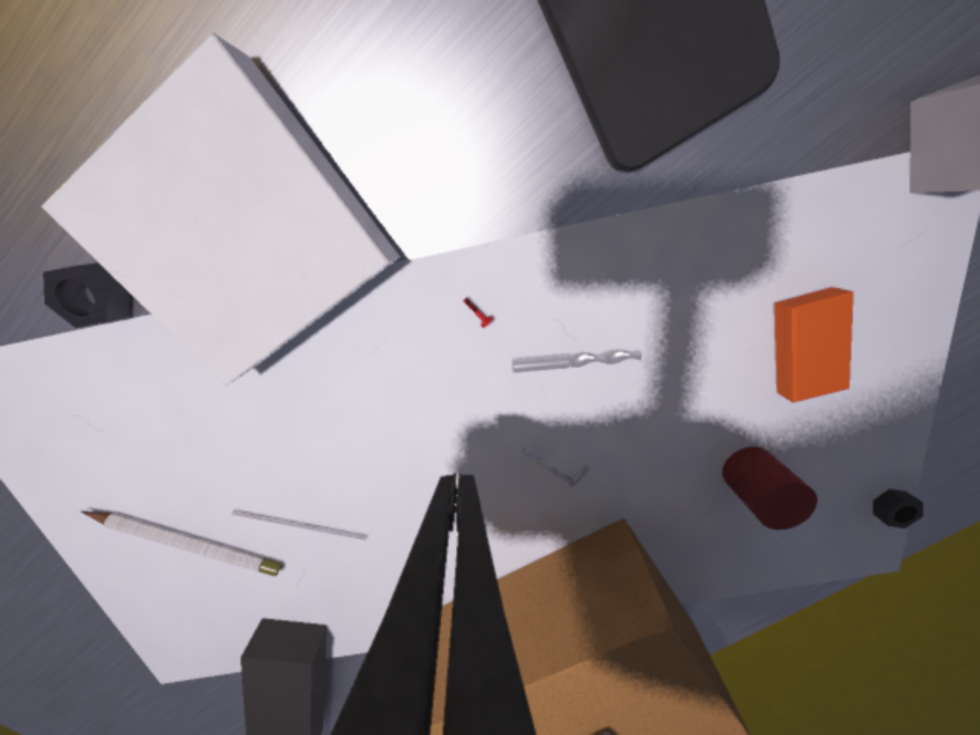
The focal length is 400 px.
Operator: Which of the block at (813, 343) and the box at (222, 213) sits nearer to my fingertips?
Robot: box
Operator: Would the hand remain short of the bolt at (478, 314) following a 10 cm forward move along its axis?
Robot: nope
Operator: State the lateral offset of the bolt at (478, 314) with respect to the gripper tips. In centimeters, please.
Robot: right by 0.7
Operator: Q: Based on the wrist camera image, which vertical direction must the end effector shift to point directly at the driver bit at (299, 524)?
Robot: down
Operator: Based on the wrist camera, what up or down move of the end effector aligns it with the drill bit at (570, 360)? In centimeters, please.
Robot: up by 2.1
